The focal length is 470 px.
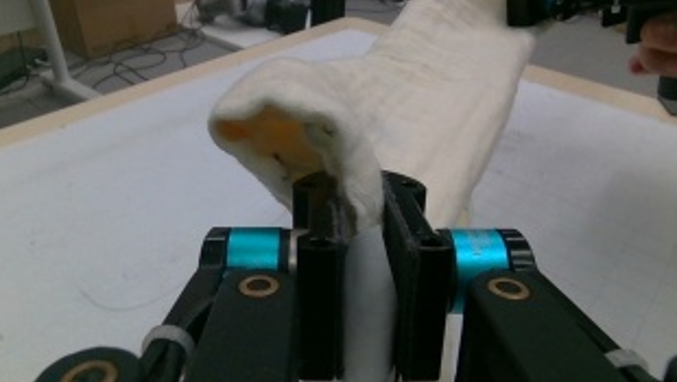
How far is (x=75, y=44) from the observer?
217.6 cm

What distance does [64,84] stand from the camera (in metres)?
1.775

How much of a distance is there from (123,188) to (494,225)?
261mm

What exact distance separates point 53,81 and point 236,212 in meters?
1.885

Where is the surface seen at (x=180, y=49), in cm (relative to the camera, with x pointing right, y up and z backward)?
(-80.2, 71.9, -233.4)

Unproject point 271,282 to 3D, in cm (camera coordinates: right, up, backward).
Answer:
(-1.0, -1.4, -7.1)

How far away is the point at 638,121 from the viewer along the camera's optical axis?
1.541 ft

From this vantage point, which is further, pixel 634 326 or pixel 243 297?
pixel 634 326

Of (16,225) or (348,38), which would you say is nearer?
(16,225)

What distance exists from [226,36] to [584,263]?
238.8cm

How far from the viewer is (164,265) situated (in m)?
0.275

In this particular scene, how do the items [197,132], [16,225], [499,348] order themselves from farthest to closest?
[197,132] → [16,225] → [499,348]

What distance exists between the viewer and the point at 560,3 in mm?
273

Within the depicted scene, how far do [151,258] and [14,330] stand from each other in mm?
78

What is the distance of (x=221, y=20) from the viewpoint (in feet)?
8.431

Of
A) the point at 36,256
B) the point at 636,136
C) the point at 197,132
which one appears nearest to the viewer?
the point at 36,256

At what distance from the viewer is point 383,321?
8.2 cm

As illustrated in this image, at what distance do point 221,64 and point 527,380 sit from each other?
1.794ft

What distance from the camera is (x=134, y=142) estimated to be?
0.383 m

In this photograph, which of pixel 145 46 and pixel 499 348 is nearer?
pixel 499 348

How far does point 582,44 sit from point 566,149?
2.638 metres

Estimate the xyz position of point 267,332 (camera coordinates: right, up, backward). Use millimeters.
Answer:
(-9, -18, -60)

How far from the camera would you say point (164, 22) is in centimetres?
241.1
